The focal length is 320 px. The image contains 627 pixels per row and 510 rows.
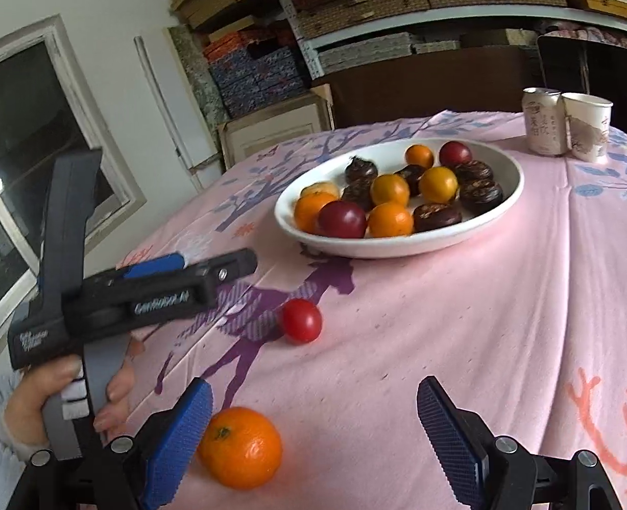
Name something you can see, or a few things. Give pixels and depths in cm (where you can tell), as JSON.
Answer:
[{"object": "white plate", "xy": [492, 216], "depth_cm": 19.9}, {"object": "can", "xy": [541, 120], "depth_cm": 30.2}, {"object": "small red fruit", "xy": [301, 321], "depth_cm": 19.8}, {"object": "pink deer-print cloth", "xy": [543, 307], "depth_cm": 15.7}, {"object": "orange", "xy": [242, 448], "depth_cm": 11.9}, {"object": "paper cup", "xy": [588, 126]}]

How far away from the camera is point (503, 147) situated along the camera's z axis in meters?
0.376

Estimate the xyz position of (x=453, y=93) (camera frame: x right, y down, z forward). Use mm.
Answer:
(506, -614, 974)

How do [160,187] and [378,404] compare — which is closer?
[378,404]

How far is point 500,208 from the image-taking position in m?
0.201

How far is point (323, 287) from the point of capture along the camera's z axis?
0.251 m

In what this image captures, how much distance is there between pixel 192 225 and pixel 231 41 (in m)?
1.395

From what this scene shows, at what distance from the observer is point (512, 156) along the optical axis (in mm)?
347

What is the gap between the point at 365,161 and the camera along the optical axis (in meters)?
0.371

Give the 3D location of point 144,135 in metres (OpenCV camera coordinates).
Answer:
(-0.792, -0.593, 1.271)

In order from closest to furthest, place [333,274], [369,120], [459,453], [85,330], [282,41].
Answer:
[459,453] → [85,330] → [333,274] → [369,120] → [282,41]

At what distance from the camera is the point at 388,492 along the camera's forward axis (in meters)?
0.108

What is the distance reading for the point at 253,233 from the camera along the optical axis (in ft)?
1.250

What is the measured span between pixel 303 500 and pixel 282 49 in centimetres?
159.5

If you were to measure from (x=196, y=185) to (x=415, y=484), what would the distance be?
5.362 feet

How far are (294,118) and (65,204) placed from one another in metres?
1.328

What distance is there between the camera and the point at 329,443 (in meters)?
0.140

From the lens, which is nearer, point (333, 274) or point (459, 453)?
point (459, 453)
